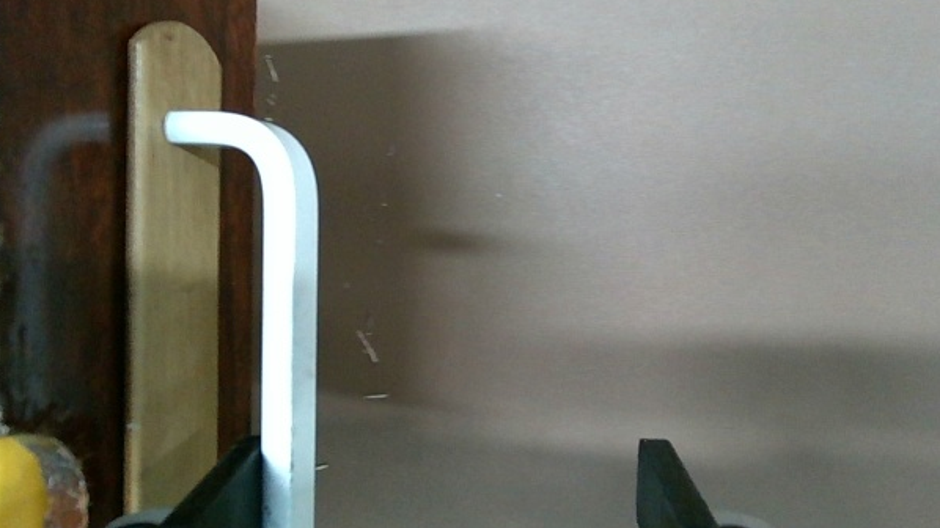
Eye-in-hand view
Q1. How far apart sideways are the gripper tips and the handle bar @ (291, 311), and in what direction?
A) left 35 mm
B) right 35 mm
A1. A) left 35 mm

